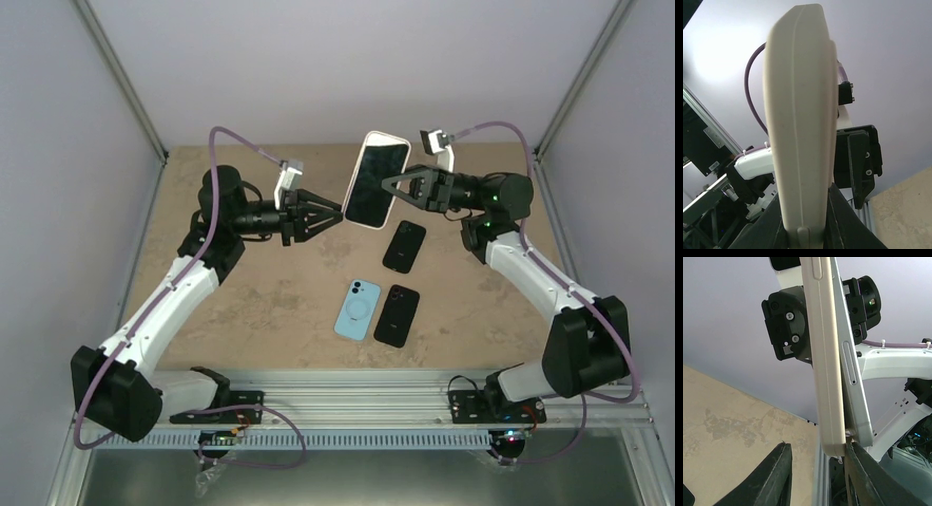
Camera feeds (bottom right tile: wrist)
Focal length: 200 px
Q1. Let me know the depth of the cream case at <824, 360>.
a: 8.8 centimetres
b: 23.2 centimetres
c: 37.7 centimetres
d: 14.3 centimetres
A1. a: 8.8 centimetres

Q2. Find the depth of the spot at <797, 402>.
a: 44.0 centimetres
b: 82.4 centimetres
c: 23.5 centimetres
A2. b: 82.4 centimetres

Q3. From where this photo was taken, how far away is the spot at <817, 268>?
a: 38.8 centimetres
b: 23.3 centimetres
c: 14.0 centimetres
d: 8.4 centimetres
A3. d: 8.4 centimetres

Q4. how far the spot at <817, 268> from the cream case at <824, 360>
a: 2.0 centimetres
b: 3.9 centimetres
A4. b: 3.9 centimetres

Q5. As seen in the photo, which lies farther from the camera: the spot at <828, 368> or the spot at <738, 473>?
a: the spot at <828, 368>
b: the spot at <738, 473>
A5. b: the spot at <738, 473>

Q6. Please tell me the depth of the spot at <825, 348> as seen from the camera.
a: 4.4 centimetres
b: 17.2 centimetres
c: 8.8 centimetres
A6. c: 8.8 centimetres

Q7. How far back is the spot at <810, 374> relative to the spot at <867, 473>, as seen by the camera?
a: 654.9 centimetres
b: 148.5 centimetres
c: 311.8 centimetres
d: 70.7 centimetres
A7. d: 70.7 centimetres

